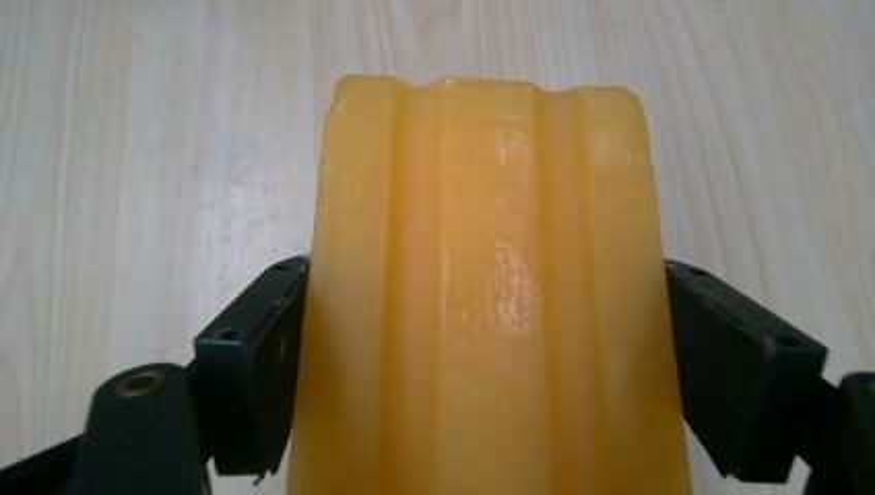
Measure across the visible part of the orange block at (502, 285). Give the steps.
Physical span ≈ 6.5 cm
Edges: (310, 285), (665, 285)
Span in pixels = 665 − 310 = 355 px
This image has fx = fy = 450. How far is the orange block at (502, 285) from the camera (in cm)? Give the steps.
Depth = focal length × physical span ÷ span in pixels = 450 × 6.5 ÷ 355 = 8.2 cm
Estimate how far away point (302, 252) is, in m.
0.18
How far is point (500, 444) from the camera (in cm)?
7.3
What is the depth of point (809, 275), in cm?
18.8
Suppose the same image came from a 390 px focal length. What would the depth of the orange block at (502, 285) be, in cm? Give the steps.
Depth = focal length × physical span ÷ span in pixels = 390 × 6.5 ÷ 355 = 7.1 cm
